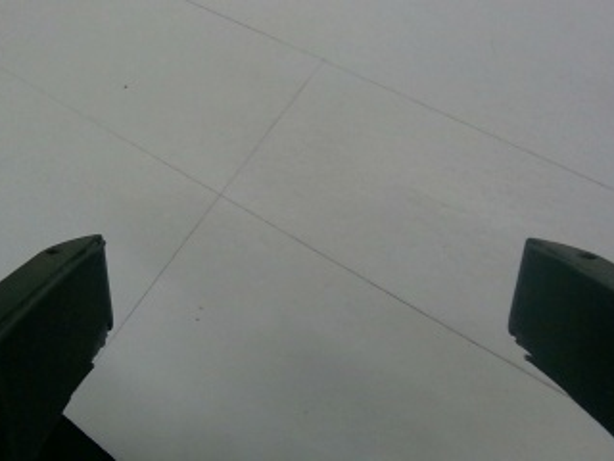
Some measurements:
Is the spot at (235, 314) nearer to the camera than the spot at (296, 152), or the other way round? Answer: the spot at (235, 314)
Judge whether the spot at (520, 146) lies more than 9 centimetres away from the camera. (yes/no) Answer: yes
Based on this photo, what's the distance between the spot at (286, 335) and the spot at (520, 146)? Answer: 13.9 centimetres
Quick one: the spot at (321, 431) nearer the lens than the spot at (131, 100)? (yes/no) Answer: yes
